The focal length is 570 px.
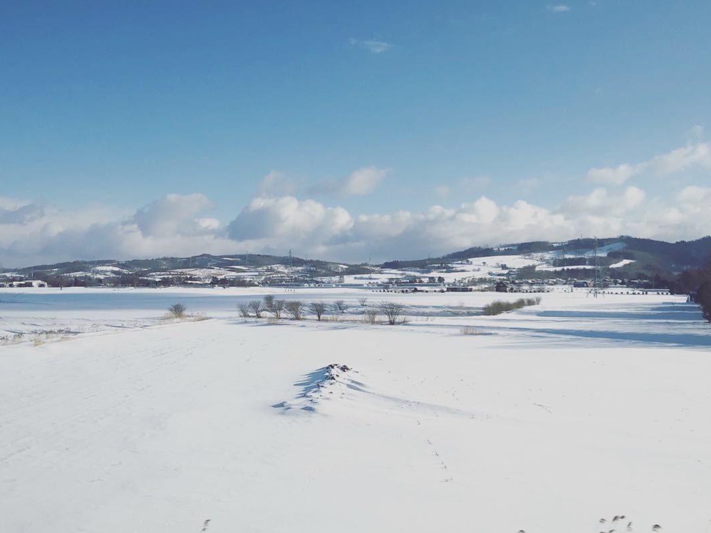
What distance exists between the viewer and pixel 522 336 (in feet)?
151

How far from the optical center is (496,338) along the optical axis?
45166 mm

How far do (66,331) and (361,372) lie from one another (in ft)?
105

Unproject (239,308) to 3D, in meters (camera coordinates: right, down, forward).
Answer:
(-14.63, 5.51, 71.20)

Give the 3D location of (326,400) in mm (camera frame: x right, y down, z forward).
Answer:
(-864, 4100, 16988)

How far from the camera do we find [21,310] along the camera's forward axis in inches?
2904

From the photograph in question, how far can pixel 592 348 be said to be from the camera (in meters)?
36.2

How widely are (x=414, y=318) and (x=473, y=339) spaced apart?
83.2ft

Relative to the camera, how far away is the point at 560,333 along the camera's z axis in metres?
48.3

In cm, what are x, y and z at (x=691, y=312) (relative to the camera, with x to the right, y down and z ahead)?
(4593, 644, 7798)

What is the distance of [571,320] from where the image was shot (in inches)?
2499

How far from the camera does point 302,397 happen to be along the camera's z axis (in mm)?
18173

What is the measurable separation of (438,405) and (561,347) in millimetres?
23169

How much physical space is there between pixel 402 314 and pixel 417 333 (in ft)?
74.9

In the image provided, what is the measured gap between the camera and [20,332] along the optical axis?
149 ft

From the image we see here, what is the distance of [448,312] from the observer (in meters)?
77.9
